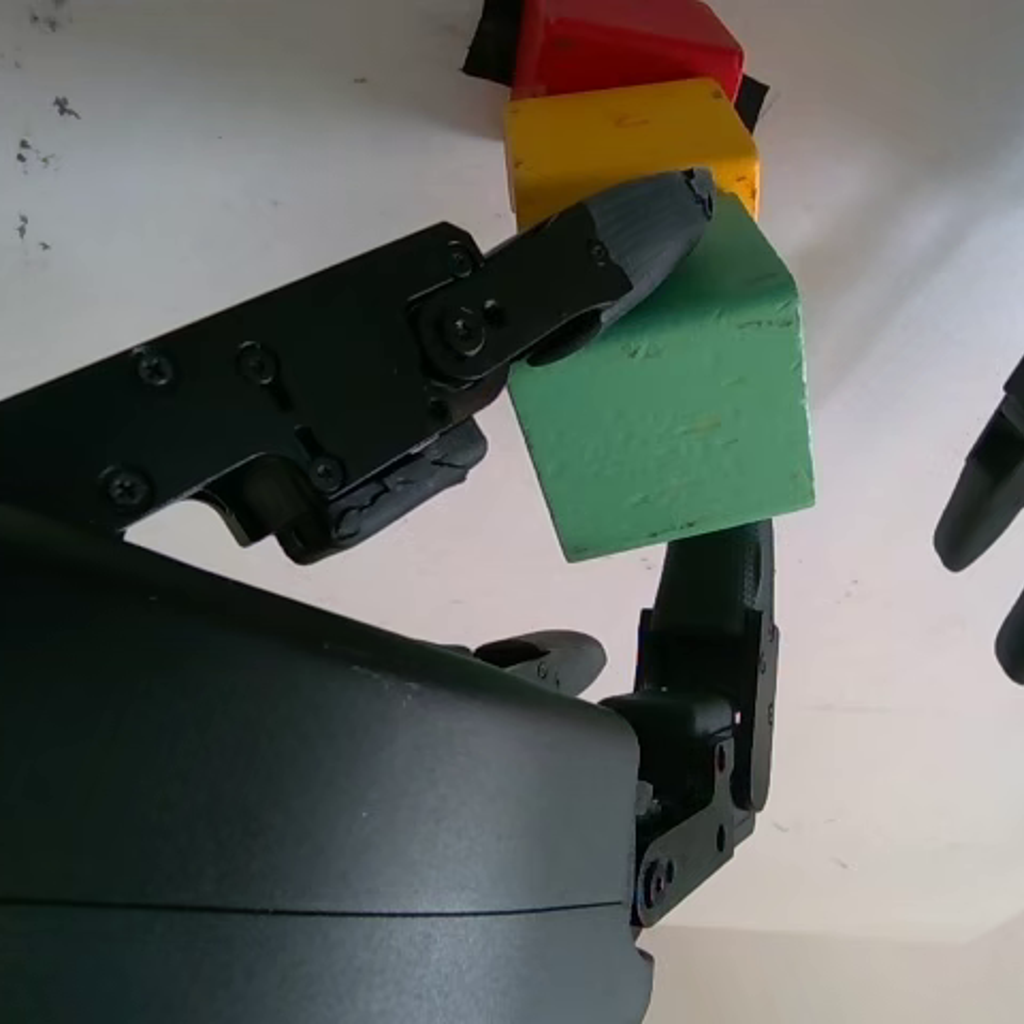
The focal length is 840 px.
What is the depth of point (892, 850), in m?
0.54
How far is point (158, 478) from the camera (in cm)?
7.5
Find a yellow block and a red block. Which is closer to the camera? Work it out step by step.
Yellow block: at (581, 144), depth ≈ 16.3 cm
Red block: at (581, 43), depth ≈ 18.7 cm
Comparison: 16.3 < 18.7
Closer to the camera: yellow block
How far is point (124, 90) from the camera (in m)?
0.22
